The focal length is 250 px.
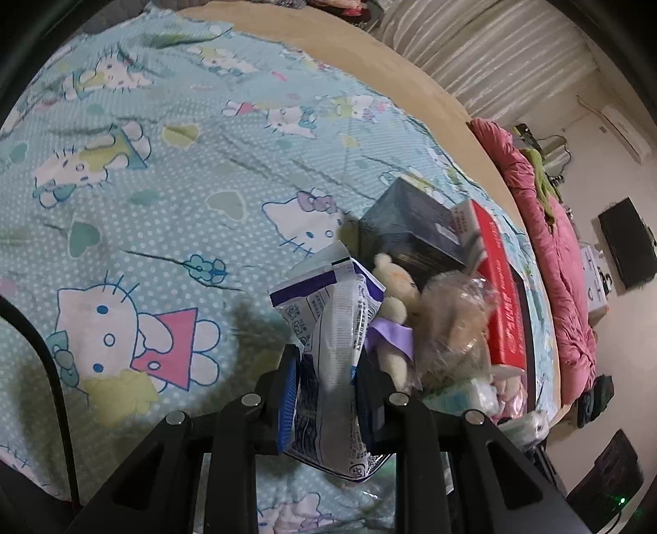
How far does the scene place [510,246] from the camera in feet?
1.692

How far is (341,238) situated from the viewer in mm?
227

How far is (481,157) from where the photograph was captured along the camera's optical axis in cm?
72.3

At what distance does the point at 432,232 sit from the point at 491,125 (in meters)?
1.175

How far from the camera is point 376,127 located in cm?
35.4

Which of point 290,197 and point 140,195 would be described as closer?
point 140,195

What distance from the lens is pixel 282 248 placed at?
0.606ft

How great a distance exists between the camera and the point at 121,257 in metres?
0.115

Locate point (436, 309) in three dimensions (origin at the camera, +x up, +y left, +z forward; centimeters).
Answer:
(-1.5, -7.4, 15.7)

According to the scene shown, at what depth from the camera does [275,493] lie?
0.118 metres

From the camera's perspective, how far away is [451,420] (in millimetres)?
70

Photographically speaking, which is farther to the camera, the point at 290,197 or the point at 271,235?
the point at 290,197

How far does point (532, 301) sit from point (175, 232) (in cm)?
72.3

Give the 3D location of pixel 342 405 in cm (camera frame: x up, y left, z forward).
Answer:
(-4.9, -0.7, 9.7)

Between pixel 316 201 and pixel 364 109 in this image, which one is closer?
pixel 316 201

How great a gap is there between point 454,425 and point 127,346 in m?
0.159

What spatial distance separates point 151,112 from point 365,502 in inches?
15.60
